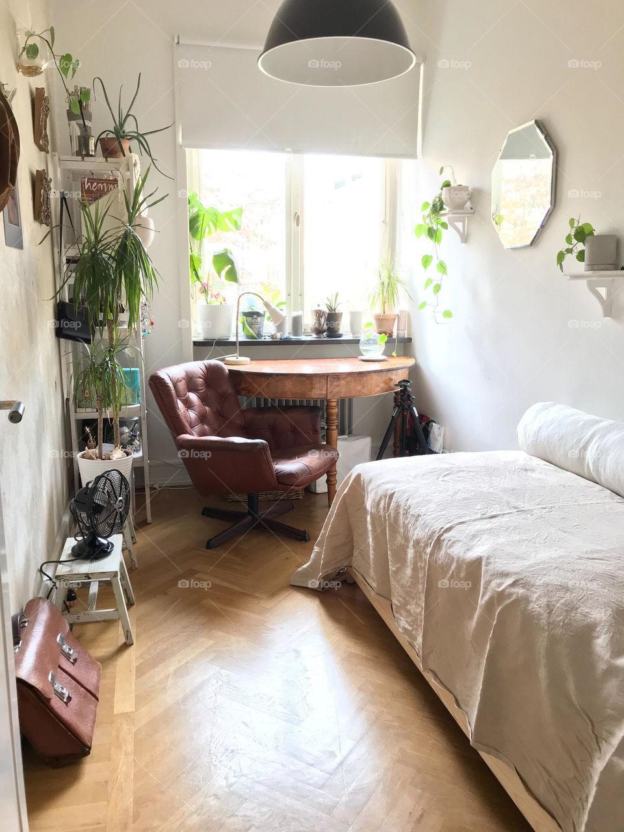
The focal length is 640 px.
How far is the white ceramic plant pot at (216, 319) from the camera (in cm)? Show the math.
Opposite edges: (216, 303), (216, 340)
Actual size: about 22.3 cm
Apparent size = 340 - 303 = 37 px
Depth = focal length * actual size / apparent size = 640 * 22.3 / 37 = 385.7 cm
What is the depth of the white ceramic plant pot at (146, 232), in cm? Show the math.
Opposite edges: (139, 215), (149, 248)
Actual size: about 15.9 cm
Apparent size = sqrt((149 - 139)^2 + (248 - 215)^2) = 34 px
Depth = focal length * actual size / apparent size = 640 * 15.9 / 34 = 299.3 cm
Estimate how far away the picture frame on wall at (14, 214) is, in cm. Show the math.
Opposite edges: (15, 186), (21, 249)
Actual size: about 20.0 cm
Apparent size = sqrt((21 - 15)^2 + (249 - 186)^2) = 63 px
Depth = focal length * actual size / apparent size = 640 * 20.0 / 63 = 203.2 cm
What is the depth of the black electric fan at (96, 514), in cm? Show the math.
Opposite edges: (105, 471), (105, 557)
Actual size: about 32.5 cm
Apparent size = 557 - 471 = 86 px
Depth = focal length * actual size / apparent size = 640 * 32.5 / 86 = 241.9 cm
